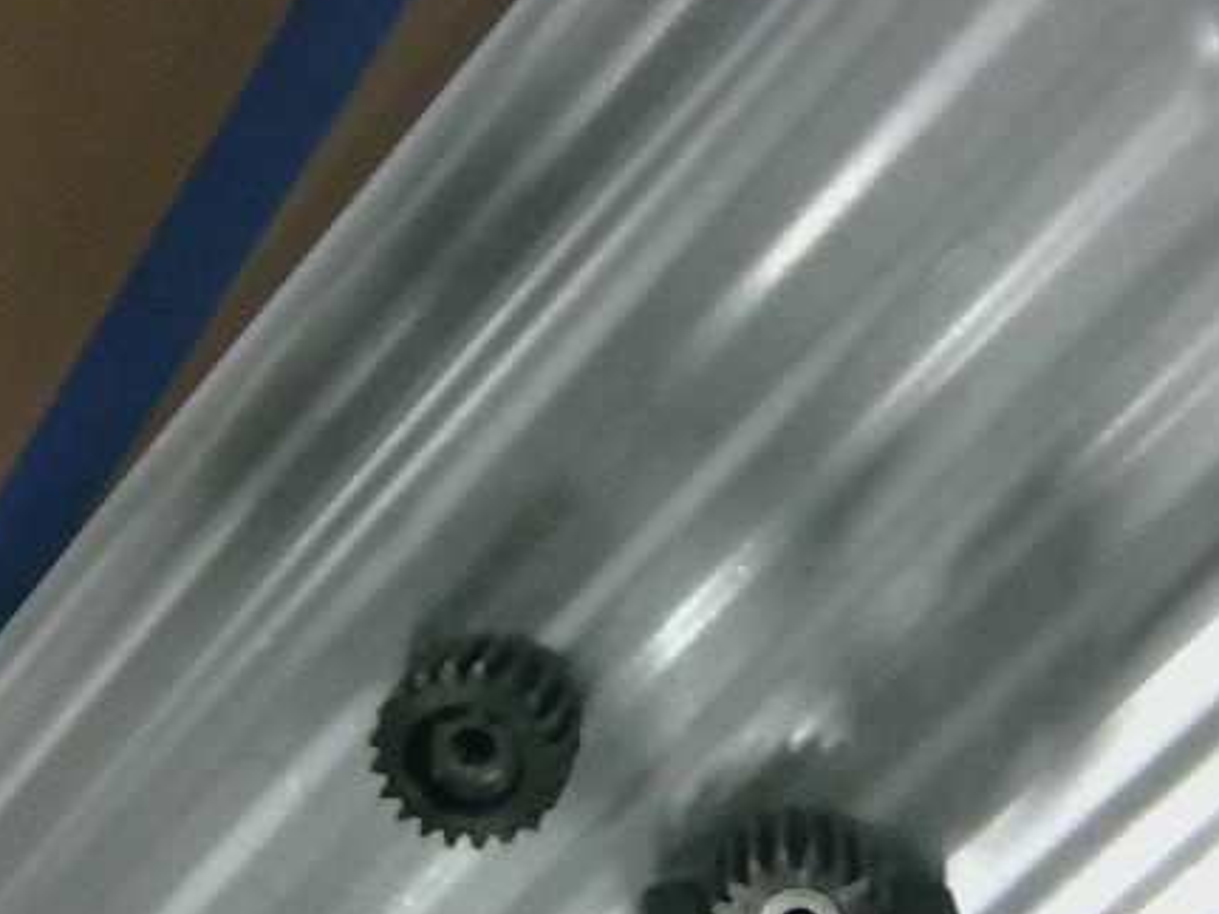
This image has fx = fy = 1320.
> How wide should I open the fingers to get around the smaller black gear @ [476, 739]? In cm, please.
2.2 cm
